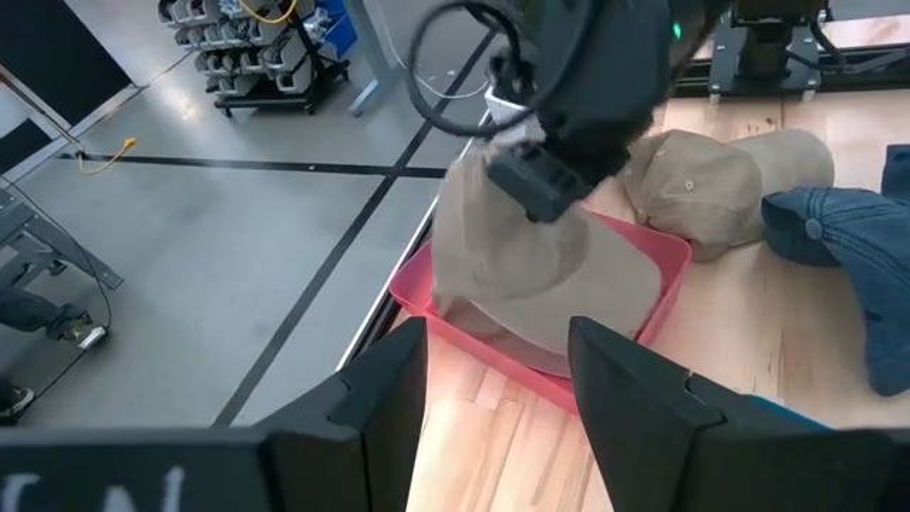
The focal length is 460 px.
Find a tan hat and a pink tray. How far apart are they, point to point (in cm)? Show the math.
Tan hat: pixel (697, 179), depth ≈ 47.0 cm
Pink tray: pixel (668, 249), depth ≈ 45.0 cm
Offset in the image plane ≈ 8.2 cm
Depth offset = 47.0 - 45.0 = 2.0 cm
Distance = √(offset in the image plane² + depth offset²) = √(8.2² + 2.0²) = 8.4 cm
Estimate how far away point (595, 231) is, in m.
0.434
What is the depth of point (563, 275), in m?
0.404
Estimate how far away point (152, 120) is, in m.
4.099
